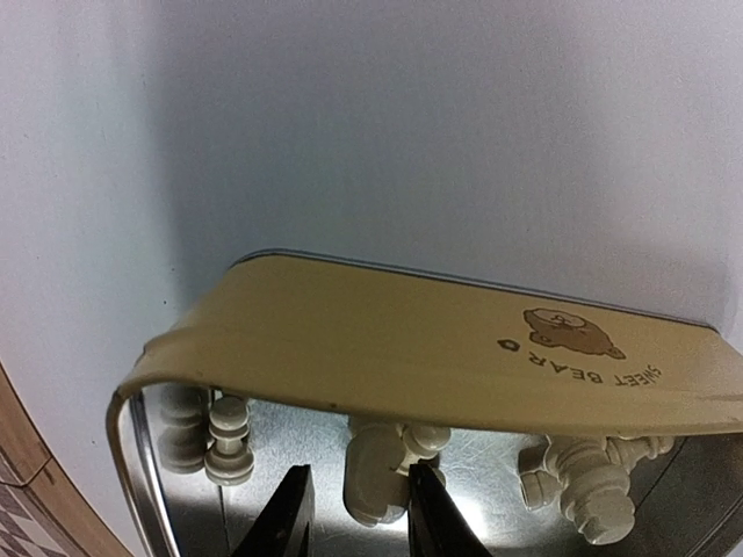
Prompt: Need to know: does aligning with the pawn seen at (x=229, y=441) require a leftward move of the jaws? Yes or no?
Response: yes

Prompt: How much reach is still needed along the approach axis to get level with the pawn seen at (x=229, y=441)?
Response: 0.015 meters more.

